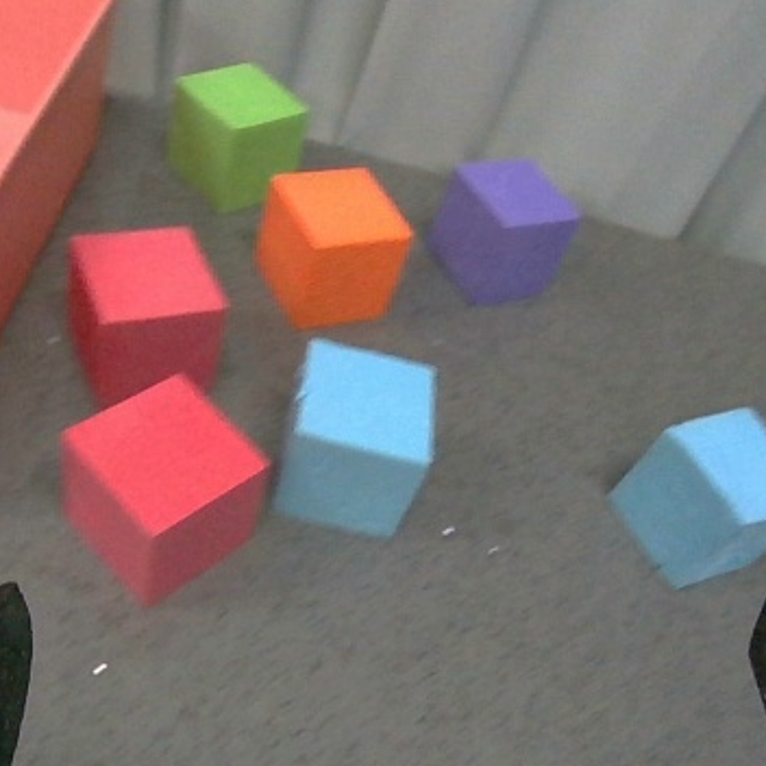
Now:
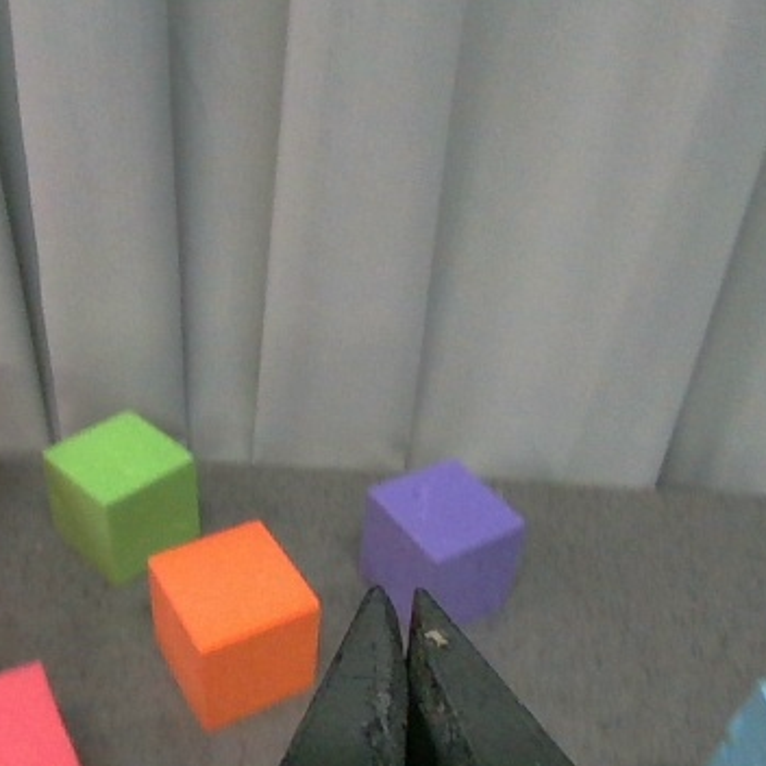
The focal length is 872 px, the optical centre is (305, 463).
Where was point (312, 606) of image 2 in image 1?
[406, 235]
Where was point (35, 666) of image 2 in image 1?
[185, 229]
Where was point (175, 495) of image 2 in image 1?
[284, 144]
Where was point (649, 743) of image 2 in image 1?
[638, 408]
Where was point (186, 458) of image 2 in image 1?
[300, 111]
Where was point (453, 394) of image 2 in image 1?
[531, 113]
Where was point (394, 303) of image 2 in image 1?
[506, 7]
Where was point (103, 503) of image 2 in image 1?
[231, 128]
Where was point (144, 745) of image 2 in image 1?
[246, 328]
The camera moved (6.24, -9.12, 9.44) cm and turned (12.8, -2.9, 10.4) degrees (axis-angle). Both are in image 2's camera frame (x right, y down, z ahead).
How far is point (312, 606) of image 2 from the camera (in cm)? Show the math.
Same point in image 1: (406, 235)
Lens distortion: small
With the camera's turn undone = (406, 235) rotated by (-12.8, 2.9, -10.4) degrees = (422, 415)
Disparity in y = 415 - 606 = -191 px
Pixels from centre = 415 - 463 = -48 px
Depth = (focal length * move down - pixels from centre * move ahead) / disparity = (872 * (-9.12) - (-48) * 9.44) / (-191) = (-7952.64 - (-453.12)) / (-191) = -7499.52 / (-191) = 39.3 cm
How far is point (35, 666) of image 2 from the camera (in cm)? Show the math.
Same point in image 1: (185, 229)
Lens distortion: small
With the camera's turn undone = (185, 229) rotated by (-12.8, 2.9, -10.4) degrees = (211, 449)
Disparity in y = 449 - 666 = -217 px
Pixels from centre = 449 - 463 = -14 px
Depth = (focal length * move down - pixels from centre * move ahead) / disparity = (872 * (-9.12) - (-14) * 9.44) / (-217) = (-7952.64 - (-132.16)) / (-217) = -7820.48 / (-217) = 36.0 cm
